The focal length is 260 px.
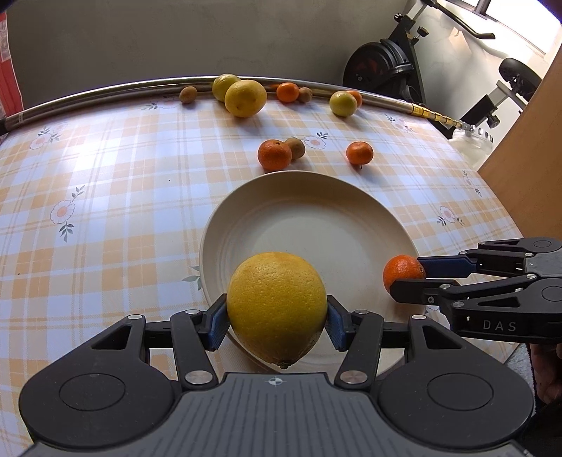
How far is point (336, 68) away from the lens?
134.0cm

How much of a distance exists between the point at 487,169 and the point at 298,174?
53.3 cm

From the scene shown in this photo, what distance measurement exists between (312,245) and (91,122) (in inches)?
13.96

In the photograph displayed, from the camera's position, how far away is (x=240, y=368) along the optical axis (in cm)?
16.6

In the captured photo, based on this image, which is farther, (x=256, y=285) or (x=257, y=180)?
(x=257, y=180)

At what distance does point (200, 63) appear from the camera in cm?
111.4

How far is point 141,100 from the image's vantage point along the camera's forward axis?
33.6 cm

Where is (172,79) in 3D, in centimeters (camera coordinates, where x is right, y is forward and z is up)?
(-16.4, 34.0, 25.2)

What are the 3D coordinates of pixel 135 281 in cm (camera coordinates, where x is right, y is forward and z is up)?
(-11.3, 18.8, -3.5)

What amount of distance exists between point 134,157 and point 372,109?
1.487ft

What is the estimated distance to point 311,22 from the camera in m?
1.049

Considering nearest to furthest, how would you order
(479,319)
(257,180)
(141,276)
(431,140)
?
(479,319), (141,276), (257,180), (431,140)

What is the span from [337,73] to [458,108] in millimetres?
774

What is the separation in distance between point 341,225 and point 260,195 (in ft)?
0.286

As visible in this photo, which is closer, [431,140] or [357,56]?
[431,140]

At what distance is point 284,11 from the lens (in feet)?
3.189

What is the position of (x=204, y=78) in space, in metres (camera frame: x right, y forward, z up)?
(-0.115, 0.356, 0.255)

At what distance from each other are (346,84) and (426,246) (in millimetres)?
1348

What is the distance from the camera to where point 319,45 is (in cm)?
118.5

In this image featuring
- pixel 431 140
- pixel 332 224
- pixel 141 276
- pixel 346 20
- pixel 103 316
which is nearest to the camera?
pixel 103 316

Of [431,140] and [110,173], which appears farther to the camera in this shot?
[431,140]

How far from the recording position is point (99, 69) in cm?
90.8

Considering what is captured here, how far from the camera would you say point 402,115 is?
0.497 meters
